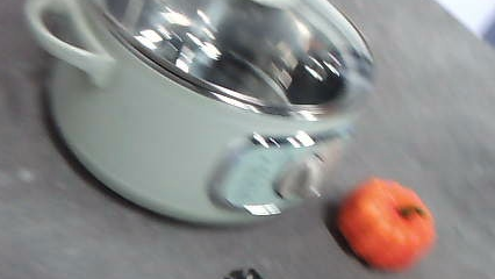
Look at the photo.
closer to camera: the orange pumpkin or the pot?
the pot

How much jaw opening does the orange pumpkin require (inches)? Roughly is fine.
approx. 3 inches

